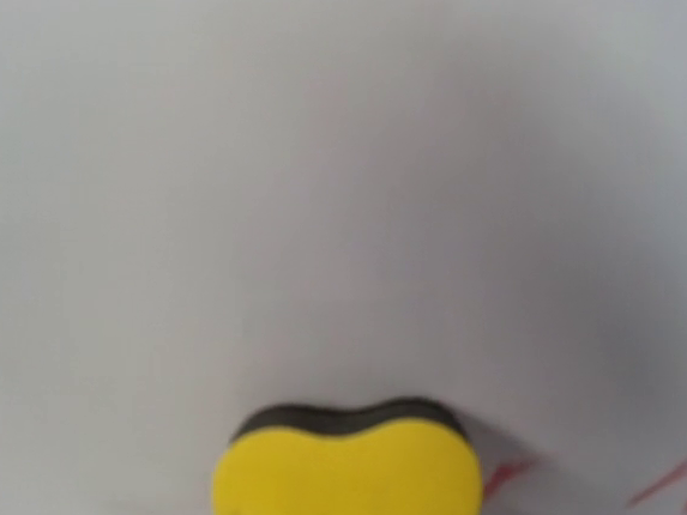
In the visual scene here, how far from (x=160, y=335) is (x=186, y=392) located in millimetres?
11

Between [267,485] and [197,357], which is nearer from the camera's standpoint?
[267,485]

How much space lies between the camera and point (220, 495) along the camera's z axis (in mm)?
78

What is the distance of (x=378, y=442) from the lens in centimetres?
7.9

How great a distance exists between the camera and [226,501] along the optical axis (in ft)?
0.26

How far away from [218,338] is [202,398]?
1.2cm

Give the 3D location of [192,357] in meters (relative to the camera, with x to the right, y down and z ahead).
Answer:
(-0.026, 0.017, 0.102)

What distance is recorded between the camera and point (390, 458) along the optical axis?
0.257ft

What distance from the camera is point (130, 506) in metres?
0.11

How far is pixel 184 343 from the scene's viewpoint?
101mm

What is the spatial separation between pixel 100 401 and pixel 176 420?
1.4cm

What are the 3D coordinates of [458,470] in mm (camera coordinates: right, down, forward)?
(15, 28, 79)

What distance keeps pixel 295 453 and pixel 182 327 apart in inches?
1.31

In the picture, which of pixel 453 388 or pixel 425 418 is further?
pixel 453 388

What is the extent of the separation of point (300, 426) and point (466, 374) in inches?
1.40

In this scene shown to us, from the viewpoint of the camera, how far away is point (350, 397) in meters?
0.10

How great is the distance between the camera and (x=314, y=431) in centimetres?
8.2

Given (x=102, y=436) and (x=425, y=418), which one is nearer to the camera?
(x=425, y=418)

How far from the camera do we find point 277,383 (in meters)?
0.10

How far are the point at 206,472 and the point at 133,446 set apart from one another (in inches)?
0.57

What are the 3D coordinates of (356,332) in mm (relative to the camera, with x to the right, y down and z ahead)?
(2, 13, 102)
